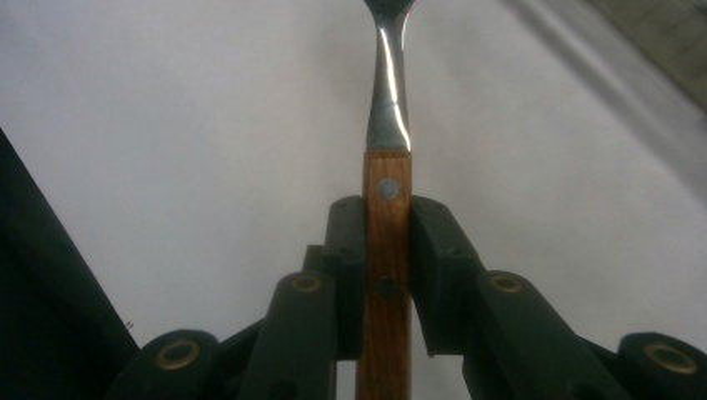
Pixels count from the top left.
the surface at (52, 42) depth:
17 centimetres
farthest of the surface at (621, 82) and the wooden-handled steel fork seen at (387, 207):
the surface at (621, 82)
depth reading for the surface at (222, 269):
15 centimetres
